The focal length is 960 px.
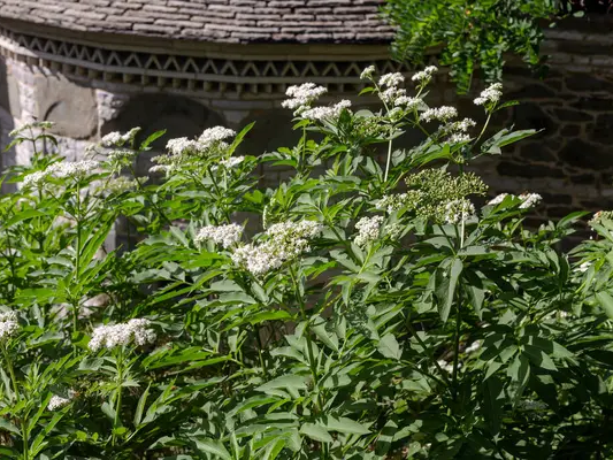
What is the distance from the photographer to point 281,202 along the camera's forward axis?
3.61 meters

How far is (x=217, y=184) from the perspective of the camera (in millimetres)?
3973

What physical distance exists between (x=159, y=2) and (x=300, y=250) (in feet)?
20.3

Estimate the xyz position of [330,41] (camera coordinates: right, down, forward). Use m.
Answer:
(0.21, -1.61, 8.25)

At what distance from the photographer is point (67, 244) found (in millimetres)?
4234

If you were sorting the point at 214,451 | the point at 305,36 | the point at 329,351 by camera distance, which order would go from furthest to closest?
the point at 305,36
the point at 329,351
the point at 214,451

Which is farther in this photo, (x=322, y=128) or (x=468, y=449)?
(x=322, y=128)

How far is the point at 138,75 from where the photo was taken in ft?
28.6

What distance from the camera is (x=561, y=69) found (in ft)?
30.7

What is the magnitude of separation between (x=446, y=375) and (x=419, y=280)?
355mm

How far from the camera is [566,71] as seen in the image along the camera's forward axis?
30.8 feet

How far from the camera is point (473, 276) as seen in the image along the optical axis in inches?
116

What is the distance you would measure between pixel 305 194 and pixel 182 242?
20.8 inches

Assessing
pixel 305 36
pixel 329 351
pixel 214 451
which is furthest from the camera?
pixel 305 36

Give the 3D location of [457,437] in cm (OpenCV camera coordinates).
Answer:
(47, 64, 299)

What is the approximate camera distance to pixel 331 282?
3.08 m

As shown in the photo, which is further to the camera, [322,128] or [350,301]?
[322,128]

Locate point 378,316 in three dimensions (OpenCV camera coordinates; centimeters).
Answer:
(22, 26, 293)

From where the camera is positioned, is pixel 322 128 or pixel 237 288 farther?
pixel 322 128

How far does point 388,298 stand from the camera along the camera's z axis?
298 centimetres

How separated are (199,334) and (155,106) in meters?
5.52

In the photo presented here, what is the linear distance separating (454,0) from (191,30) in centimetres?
225

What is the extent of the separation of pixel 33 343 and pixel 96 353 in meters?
0.24
